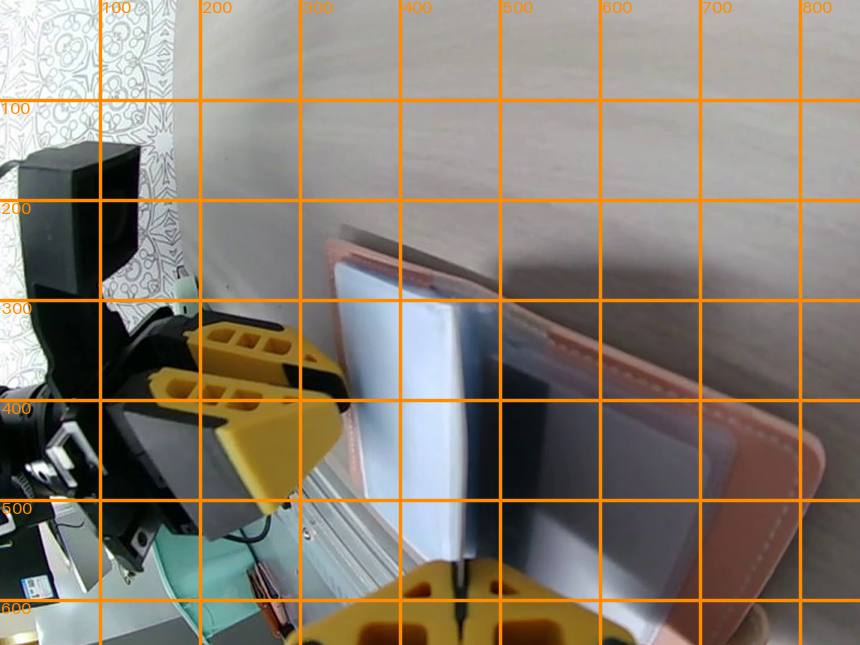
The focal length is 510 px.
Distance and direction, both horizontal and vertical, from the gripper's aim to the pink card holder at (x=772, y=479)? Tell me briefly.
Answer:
4.4cm to the right and 3.5cm up.
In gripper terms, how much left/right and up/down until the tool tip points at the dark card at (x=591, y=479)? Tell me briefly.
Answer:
2.1cm to the right and 1.7cm up, then it's aligned.
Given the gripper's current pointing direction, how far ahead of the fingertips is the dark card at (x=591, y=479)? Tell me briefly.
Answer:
Close to 1.3cm.
